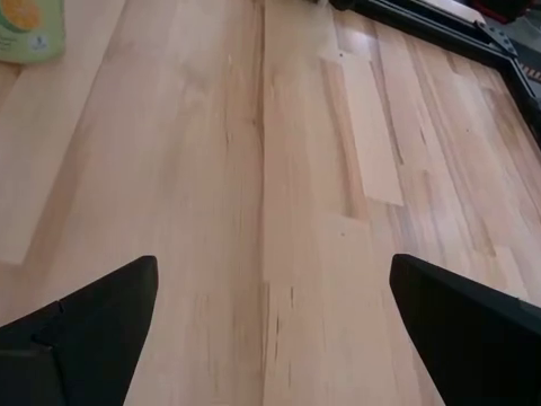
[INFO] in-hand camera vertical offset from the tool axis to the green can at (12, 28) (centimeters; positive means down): -8.1
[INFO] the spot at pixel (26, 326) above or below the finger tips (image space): below
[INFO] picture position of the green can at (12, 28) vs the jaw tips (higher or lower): higher
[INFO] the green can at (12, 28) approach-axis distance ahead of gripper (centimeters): 16.6
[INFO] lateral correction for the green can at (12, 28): left
